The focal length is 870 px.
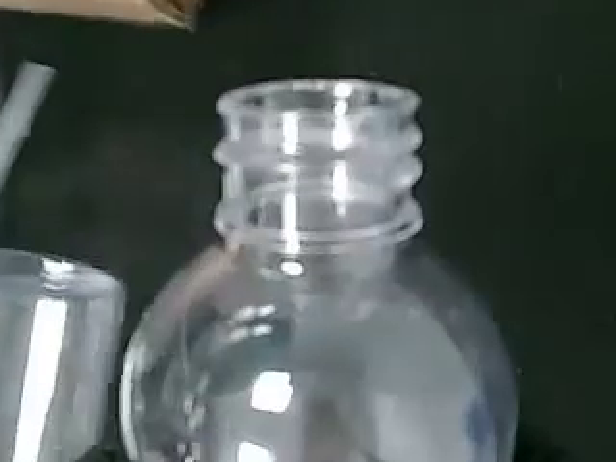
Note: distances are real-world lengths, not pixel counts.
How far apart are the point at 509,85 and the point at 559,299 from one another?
0.047m

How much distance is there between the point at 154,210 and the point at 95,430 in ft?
0.164

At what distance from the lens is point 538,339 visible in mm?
192

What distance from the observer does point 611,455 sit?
19.5 cm

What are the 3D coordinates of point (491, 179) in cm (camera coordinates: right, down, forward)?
(3.9, -1.1, 18.8)

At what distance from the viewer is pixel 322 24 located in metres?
0.186

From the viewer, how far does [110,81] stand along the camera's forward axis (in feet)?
0.625

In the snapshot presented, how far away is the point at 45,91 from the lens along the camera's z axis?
19.1 centimetres

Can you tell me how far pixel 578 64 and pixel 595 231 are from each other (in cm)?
3.5

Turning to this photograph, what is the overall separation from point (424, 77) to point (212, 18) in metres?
0.046

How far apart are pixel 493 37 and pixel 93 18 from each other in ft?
0.272

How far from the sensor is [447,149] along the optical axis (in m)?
0.188

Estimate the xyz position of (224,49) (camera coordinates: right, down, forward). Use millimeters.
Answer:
(-17, -38, 188)

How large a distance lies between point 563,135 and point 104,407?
115 millimetres

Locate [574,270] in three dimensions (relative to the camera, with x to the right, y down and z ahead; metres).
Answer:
(0.058, 0.009, 0.190)

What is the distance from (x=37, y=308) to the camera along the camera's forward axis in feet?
0.572

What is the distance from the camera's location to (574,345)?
0.192m

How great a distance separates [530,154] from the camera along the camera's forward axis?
187 millimetres
